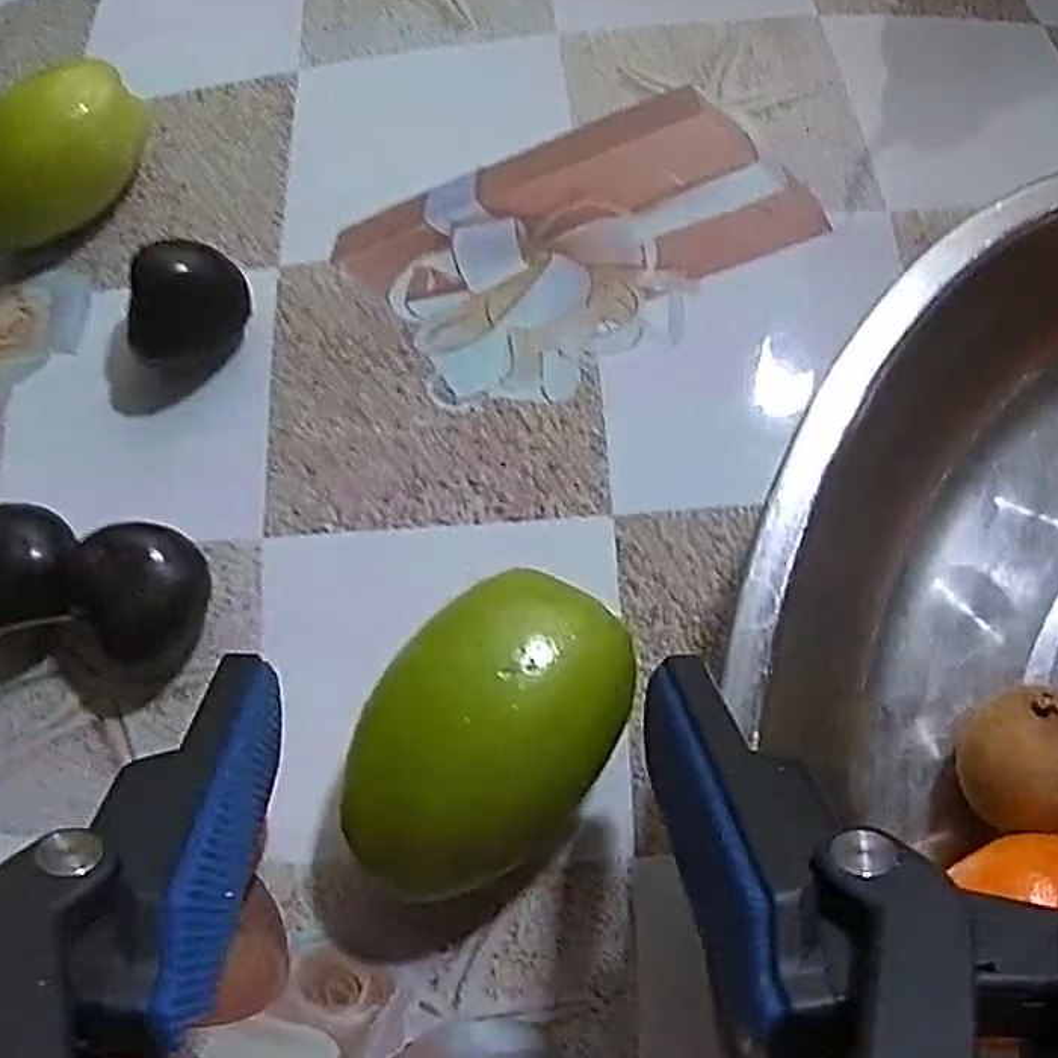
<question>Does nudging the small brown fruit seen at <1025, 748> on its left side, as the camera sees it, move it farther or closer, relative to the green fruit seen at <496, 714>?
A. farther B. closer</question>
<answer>A. farther</answer>
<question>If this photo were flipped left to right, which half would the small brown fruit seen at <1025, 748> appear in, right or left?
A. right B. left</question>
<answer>B. left</answer>
